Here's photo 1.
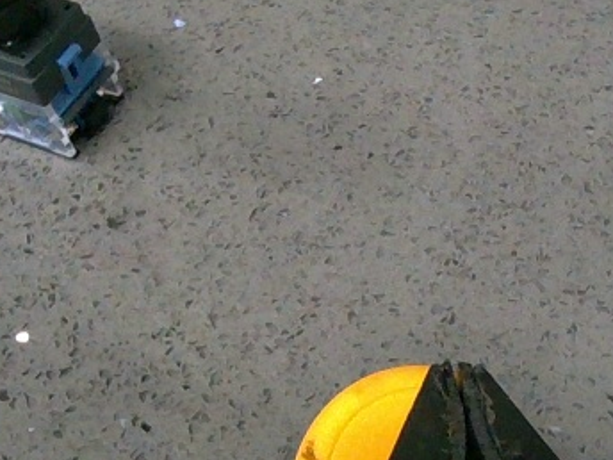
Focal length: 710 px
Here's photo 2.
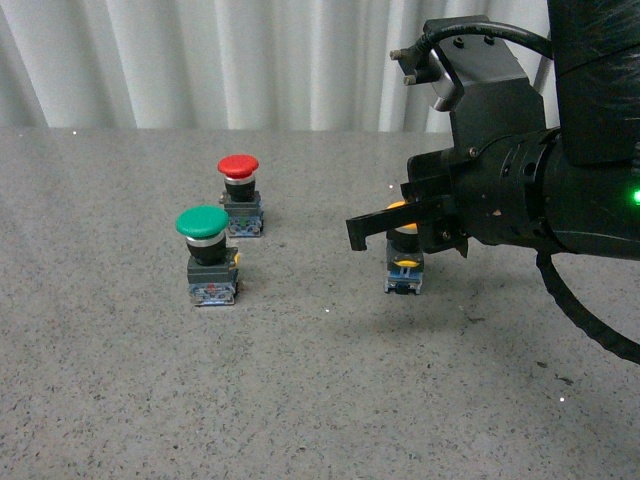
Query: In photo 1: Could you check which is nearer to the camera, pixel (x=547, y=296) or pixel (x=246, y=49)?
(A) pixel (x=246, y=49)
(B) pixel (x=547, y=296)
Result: B
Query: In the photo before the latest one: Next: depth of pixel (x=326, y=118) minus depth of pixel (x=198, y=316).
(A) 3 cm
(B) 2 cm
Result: A
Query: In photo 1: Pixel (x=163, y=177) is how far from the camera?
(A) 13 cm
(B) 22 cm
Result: B
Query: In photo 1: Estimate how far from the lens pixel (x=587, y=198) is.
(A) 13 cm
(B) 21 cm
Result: B
